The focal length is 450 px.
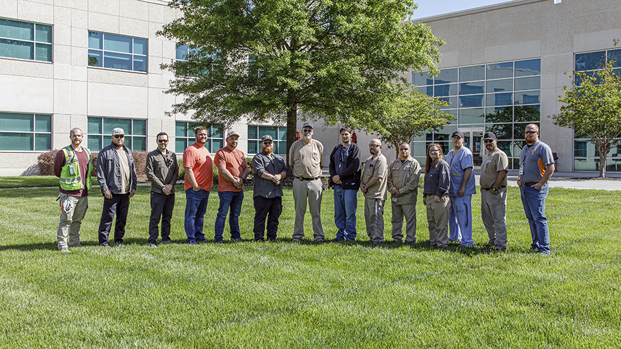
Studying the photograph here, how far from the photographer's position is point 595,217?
10.7m

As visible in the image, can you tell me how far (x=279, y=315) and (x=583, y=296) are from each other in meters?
3.25

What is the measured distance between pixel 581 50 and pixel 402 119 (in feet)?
42.7

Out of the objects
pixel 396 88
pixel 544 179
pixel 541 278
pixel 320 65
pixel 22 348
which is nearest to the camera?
pixel 22 348

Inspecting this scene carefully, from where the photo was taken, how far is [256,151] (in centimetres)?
3231

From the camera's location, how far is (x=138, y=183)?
20.4m

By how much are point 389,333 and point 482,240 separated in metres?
4.89

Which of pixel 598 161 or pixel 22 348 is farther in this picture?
pixel 598 161

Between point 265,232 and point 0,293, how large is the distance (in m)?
4.78

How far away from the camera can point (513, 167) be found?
30.9 metres

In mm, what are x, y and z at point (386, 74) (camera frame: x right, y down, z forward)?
(3127, -4138, 18406)

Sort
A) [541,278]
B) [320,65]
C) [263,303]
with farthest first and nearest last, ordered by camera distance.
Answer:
[320,65], [541,278], [263,303]

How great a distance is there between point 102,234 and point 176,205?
18.6ft

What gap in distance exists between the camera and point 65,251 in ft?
22.5

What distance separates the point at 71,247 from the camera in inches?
280

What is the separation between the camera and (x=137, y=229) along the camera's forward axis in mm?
9117

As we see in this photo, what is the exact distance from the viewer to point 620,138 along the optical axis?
26953 millimetres

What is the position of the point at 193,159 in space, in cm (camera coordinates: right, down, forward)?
(-205, -25, 780)

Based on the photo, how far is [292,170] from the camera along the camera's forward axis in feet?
26.5

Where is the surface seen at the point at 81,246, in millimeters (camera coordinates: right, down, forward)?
(-3717, 1172, 7273)

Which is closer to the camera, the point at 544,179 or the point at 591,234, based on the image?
the point at 544,179

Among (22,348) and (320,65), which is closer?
(22,348)

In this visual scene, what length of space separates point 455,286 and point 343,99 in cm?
1367
